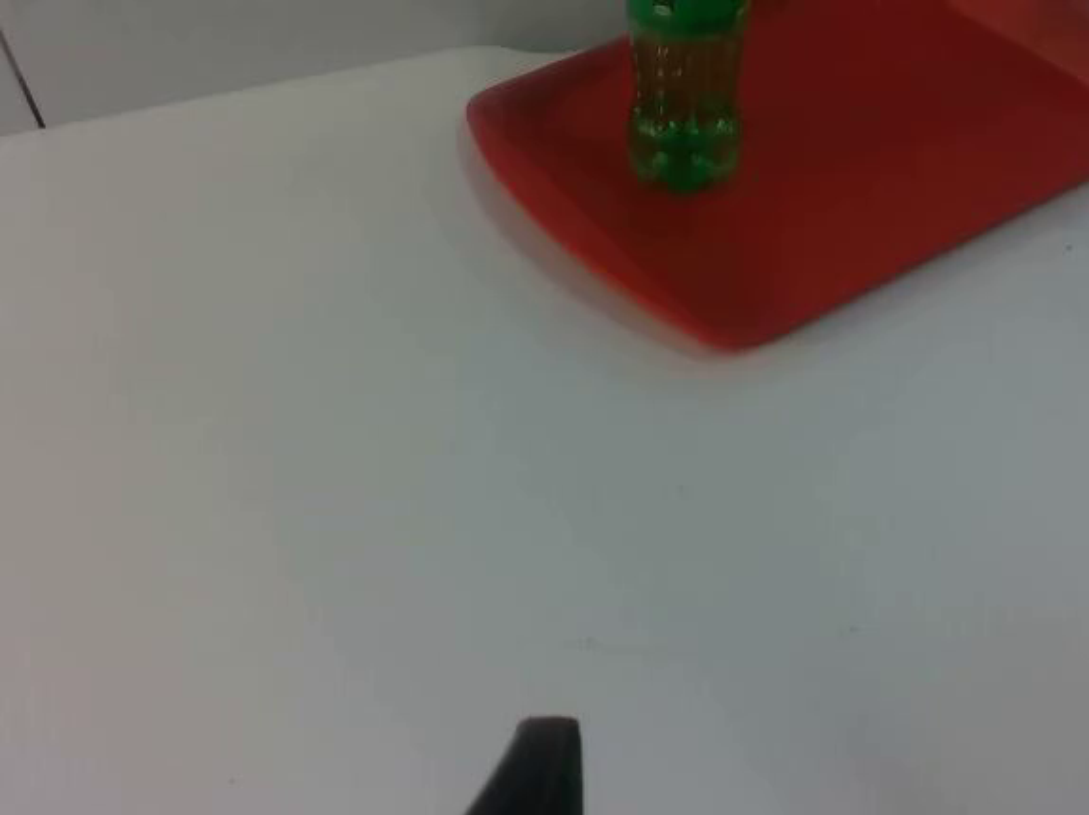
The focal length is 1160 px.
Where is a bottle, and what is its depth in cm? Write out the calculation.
Location: (685, 124)
Edge pixels: (634, 95), (735, 95)
Apparent size = 735 - 634 = 101 px
True size ≈ 5.2 cm
Distance = focal length × true size / apparent size = 1160 × 5.2 / 101 = 59.7 cm
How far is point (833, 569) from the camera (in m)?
0.482
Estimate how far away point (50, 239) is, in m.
0.623
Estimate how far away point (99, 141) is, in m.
0.679
